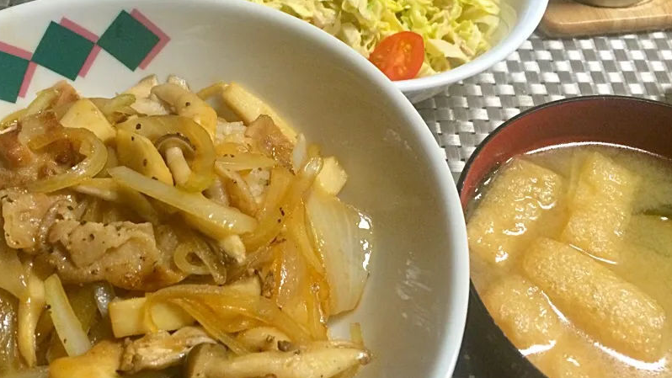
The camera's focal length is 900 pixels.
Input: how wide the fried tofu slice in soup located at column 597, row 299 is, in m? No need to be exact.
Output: 0.02 m
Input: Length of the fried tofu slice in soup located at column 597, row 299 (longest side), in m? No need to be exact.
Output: 0.05 m
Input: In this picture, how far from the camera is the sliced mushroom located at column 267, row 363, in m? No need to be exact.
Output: 0.24 m
